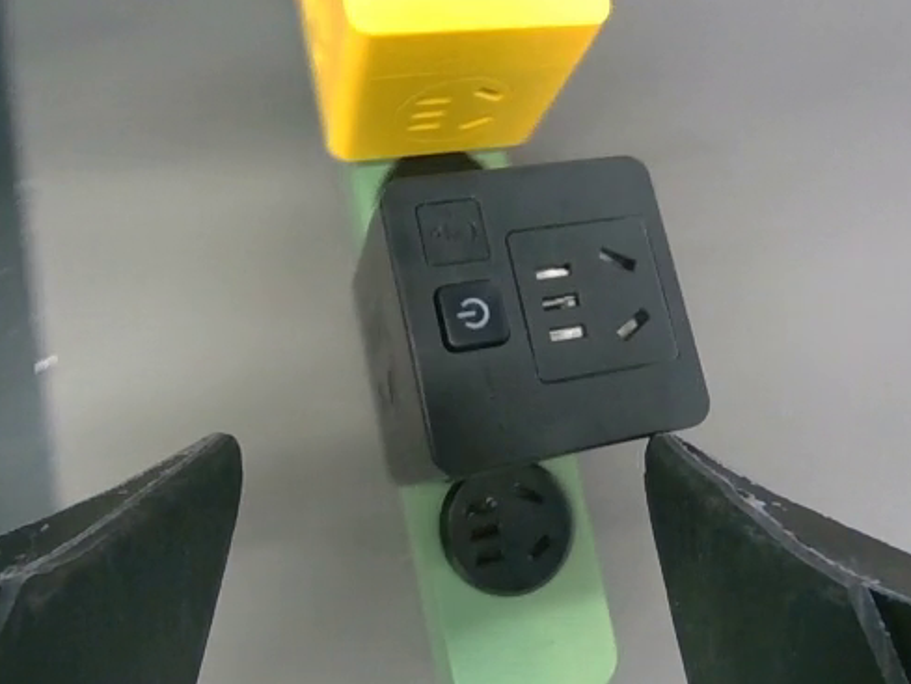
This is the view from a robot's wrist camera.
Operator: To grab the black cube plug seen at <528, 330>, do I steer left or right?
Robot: right
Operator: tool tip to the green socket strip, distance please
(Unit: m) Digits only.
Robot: 0.090
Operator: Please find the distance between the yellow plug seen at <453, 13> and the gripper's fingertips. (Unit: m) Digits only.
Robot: 0.092
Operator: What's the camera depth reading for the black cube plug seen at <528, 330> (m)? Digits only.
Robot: 0.140
